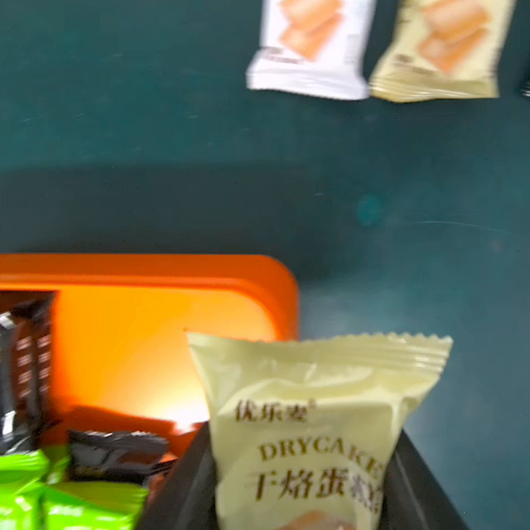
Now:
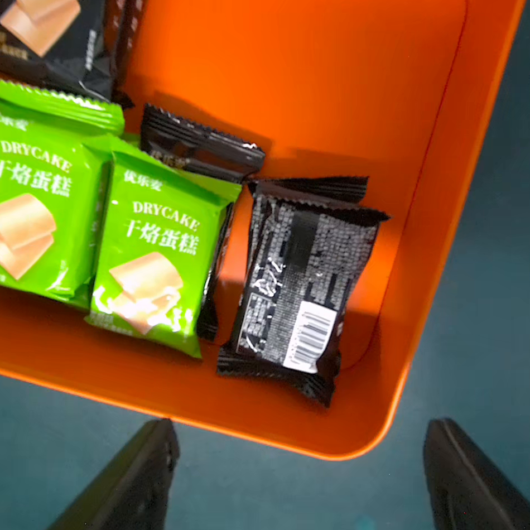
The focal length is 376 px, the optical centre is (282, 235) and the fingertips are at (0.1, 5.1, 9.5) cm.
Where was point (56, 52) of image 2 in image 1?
out of view
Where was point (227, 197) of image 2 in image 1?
[133, 508]
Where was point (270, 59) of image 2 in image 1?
[157, 362]
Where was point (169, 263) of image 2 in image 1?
out of view
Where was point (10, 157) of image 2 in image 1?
out of view
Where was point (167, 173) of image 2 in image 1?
[84, 501]
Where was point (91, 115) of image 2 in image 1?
[22, 462]
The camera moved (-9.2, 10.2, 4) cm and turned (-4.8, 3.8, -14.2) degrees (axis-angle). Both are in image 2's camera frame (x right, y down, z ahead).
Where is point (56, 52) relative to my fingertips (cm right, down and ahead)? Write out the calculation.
In image 1: out of view, so can't triangulate
Depth by eye: about 14.2 cm
Right of the camera: about -8.6 cm
Down from the camera: about -6.5 cm
Offset = (right, down, depth) - fingertips = (-8.6, -6.5, 14.2) - (0.1, 5.1, 9.5) = (-8.7, -11.6, 4.7) cm
Between the fingers? no
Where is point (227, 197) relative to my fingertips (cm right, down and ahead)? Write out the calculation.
In image 1: (133, 508)
Lens distortion: small, but non-square pixels can throw off triangulation
Depth by eye: about 15.6 cm
Right of the camera = (x - centre x) * depth / focal length = (227 - 282) * 15.6 / 376 = -2.3 cm
Down from the camera = (y - centre y) * depth / focal length = (197 - 235) * 15.6 / 376 = -1.6 cm
Offset = (right, down, depth) - fingertips = (-2.3, -1.6, 15.6) - (0.1, 5.1, 9.5) = (-2.4, -6.7, 6.1) cm
Between the fingers? no
